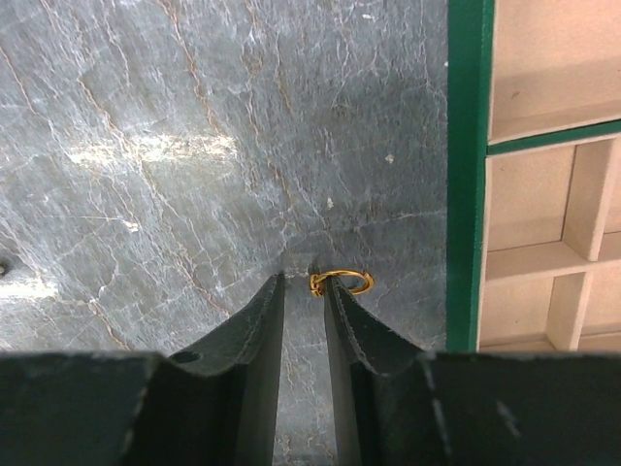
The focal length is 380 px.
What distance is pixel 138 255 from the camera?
0.477 feet

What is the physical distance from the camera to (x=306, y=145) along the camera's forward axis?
128 millimetres

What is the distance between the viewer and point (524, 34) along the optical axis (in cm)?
11.1

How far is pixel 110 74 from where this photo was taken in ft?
0.38

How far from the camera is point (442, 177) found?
0.443 feet

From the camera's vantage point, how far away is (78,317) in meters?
0.16

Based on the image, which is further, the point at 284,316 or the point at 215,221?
the point at 284,316

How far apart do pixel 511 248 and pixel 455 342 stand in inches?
1.78

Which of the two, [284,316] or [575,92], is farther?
[284,316]

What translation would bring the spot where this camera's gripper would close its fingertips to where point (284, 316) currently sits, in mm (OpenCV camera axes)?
(-8, 14, 12)

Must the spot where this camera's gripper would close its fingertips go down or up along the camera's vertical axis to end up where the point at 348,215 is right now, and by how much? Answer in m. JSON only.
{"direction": "up", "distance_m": 0.028}

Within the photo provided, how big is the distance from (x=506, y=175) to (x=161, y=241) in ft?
0.41

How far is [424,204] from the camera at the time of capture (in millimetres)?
139

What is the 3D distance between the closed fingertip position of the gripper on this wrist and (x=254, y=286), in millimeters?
20

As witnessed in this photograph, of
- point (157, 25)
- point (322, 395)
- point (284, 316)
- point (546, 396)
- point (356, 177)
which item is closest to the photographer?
point (546, 396)

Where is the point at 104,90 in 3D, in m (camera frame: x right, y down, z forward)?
(-0.064, -0.045, 0.118)

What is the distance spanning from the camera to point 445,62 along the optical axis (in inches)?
4.64

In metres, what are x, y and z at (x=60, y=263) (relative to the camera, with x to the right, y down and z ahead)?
(-0.096, 0.011, 0.146)

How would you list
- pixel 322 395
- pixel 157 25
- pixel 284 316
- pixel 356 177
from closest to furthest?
1. pixel 157 25
2. pixel 356 177
3. pixel 284 316
4. pixel 322 395

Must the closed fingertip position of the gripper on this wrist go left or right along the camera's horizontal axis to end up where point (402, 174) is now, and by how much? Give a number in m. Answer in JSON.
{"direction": "right", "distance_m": 0.035}

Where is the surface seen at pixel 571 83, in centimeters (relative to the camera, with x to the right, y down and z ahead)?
(8.2, -4.7, 11.7)

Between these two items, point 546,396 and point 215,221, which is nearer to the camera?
point 546,396

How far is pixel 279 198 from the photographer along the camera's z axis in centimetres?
13.7

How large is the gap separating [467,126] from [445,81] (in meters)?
0.02

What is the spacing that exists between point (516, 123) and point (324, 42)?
6.4 centimetres

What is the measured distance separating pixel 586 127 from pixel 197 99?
4.55 inches

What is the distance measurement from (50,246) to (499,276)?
16.4 centimetres
